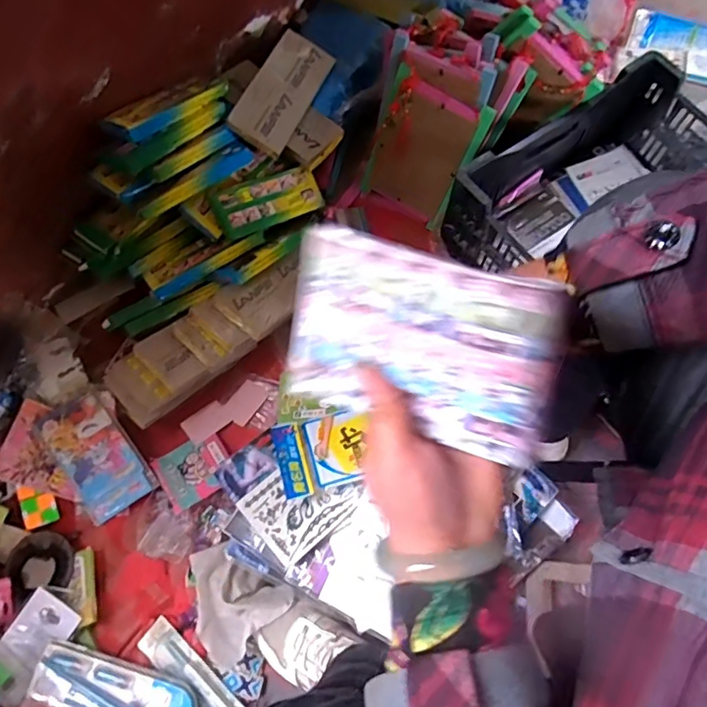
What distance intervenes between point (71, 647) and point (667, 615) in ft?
2.332

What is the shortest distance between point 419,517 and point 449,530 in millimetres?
16

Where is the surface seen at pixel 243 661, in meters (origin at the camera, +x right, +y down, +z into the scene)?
(-0.142, 0.401, 0.673)

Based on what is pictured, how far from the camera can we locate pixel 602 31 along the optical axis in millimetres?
1041

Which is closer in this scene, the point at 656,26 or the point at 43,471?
the point at 43,471

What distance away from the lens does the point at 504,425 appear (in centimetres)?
26.6

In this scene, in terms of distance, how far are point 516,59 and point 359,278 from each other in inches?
26.35

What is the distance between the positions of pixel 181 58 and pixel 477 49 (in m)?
0.430

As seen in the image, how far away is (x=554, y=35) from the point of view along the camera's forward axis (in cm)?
75.0

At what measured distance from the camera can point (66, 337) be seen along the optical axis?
78.1 cm

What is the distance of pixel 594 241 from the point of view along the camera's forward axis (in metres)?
0.321

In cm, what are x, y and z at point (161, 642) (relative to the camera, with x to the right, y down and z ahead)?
(-25.0, 37.6, 67.6)

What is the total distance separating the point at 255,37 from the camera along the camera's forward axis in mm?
867

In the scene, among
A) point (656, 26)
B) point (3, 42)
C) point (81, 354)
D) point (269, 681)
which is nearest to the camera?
point (3, 42)

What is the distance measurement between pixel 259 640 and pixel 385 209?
67.7 cm

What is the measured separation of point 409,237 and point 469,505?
66.5 centimetres

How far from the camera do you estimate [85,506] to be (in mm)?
742

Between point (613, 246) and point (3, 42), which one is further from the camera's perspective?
point (3, 42)

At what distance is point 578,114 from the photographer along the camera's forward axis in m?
0.802

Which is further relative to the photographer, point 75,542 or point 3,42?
point 75,542

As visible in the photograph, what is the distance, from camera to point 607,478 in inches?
16.49

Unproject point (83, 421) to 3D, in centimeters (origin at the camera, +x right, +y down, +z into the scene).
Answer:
(-38.3, 9.6, 73.4)

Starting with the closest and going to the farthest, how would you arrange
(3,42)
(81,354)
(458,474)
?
1. (458,474)
2. (3,42)
3. (81,354)
